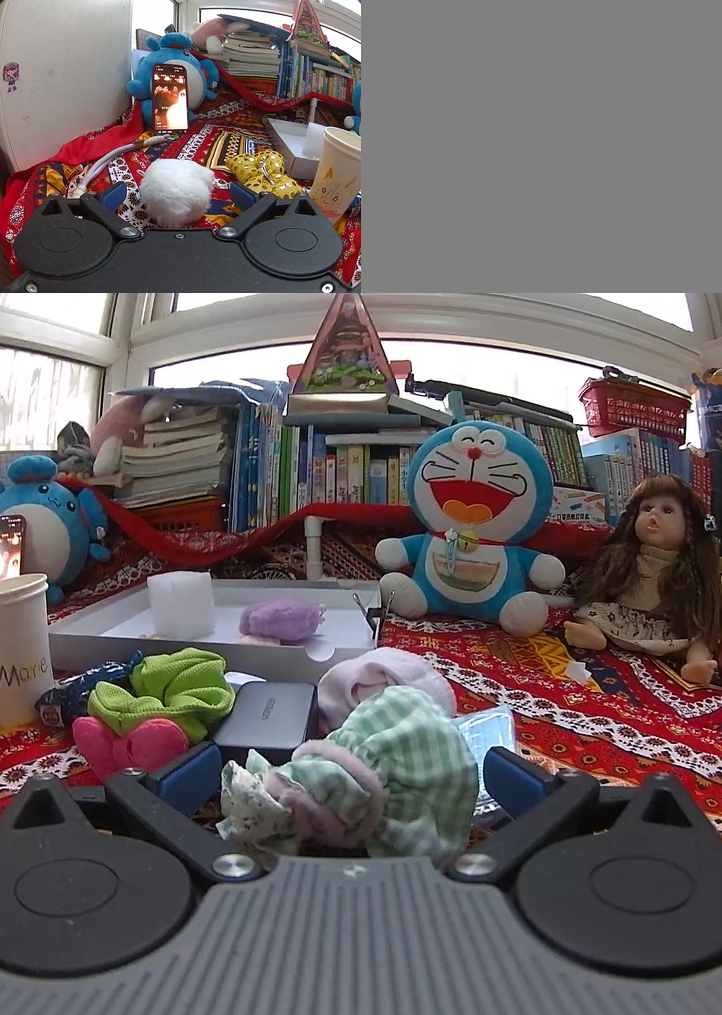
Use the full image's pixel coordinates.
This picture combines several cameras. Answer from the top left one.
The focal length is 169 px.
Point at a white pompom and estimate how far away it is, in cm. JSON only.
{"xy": [177, 188], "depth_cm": 14.1}
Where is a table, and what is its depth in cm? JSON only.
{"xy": [225, 126], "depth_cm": 42.3}
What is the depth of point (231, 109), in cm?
51.2
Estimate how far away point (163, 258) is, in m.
0.046
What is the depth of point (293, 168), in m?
0.199
